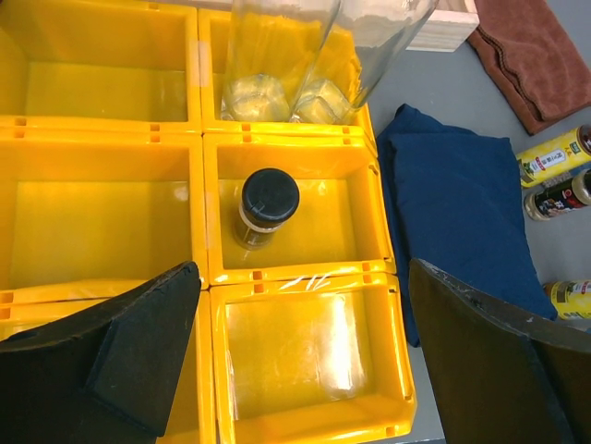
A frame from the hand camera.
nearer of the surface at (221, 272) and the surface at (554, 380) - The surface at (554, 380)
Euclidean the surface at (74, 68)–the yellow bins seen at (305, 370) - 0.361 m
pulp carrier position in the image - Not found
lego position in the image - Not found
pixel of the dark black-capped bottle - (268, 204)
